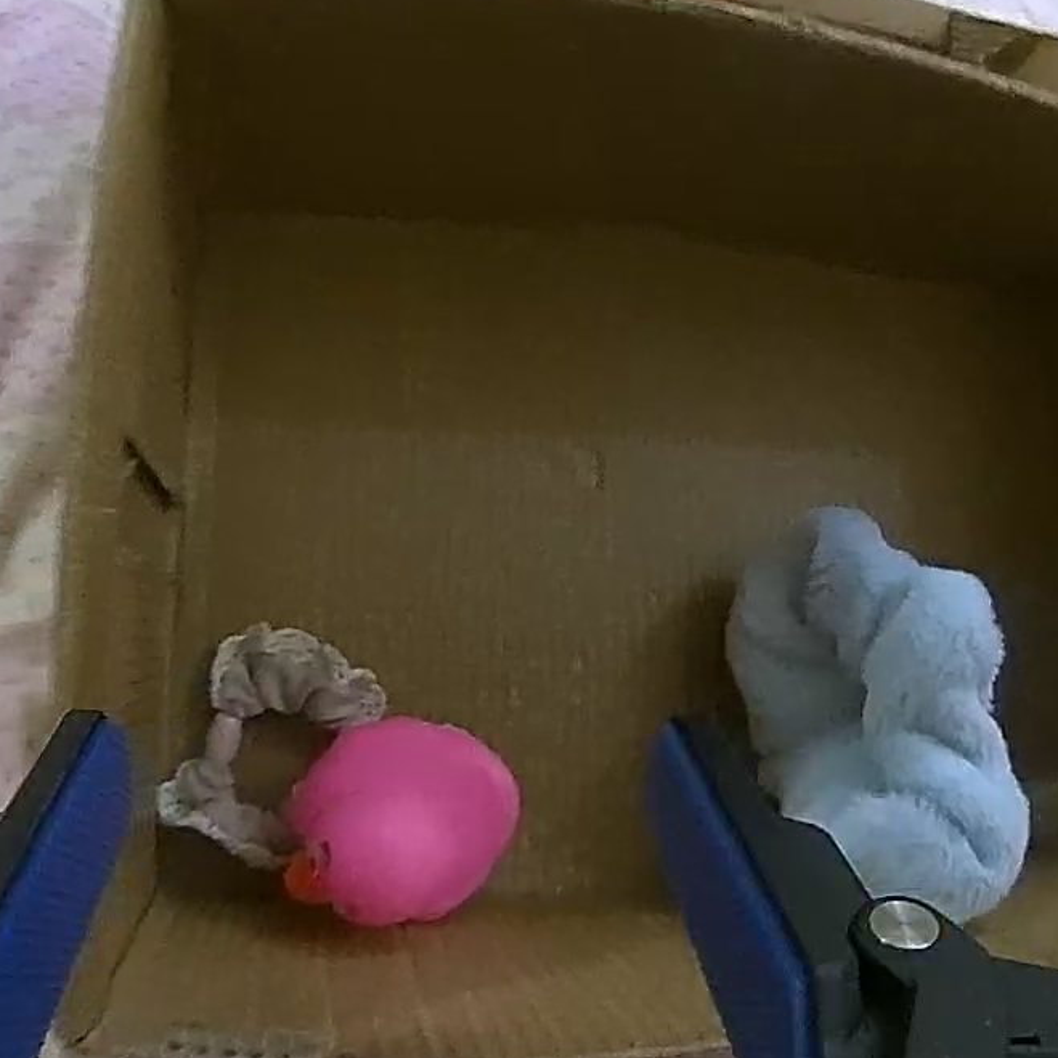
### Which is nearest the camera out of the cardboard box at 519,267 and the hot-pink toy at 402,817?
hot-pink toy

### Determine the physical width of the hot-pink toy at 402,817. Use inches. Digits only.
1.7

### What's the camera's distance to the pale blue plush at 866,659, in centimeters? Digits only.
20.0

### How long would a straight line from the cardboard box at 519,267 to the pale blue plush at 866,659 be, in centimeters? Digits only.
13.5

